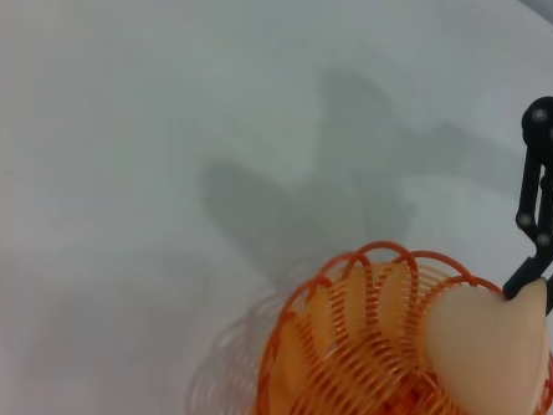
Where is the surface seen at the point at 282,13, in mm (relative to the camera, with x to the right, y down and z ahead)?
(5, -148, 571)

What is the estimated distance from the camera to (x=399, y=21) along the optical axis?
64.8cm

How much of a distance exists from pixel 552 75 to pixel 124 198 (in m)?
0.483

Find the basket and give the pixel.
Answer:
[303,378]

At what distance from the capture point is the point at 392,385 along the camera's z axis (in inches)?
13.65

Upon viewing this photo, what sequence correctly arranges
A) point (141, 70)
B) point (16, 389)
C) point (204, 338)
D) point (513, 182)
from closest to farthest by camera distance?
point (16, 389) → point (204, 338) → point (141, 70) → point (513, 182)

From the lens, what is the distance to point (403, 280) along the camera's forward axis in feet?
1.213

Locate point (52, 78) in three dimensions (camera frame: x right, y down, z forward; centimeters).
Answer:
(-12.3, -7.1, 41.2)

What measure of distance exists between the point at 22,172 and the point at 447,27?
0.447m

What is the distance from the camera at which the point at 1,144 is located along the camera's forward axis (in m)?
0.366

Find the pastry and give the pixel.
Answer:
(490, 357)

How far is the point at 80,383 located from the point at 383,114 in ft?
1.015

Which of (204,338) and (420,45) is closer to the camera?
(204,338)

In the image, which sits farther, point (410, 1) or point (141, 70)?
point (410, 1)

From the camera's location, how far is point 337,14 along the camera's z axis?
0.608m

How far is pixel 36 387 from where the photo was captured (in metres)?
0.295

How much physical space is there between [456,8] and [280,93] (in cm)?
30.1

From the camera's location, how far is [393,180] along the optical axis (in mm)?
489

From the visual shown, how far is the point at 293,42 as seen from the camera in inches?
21.61
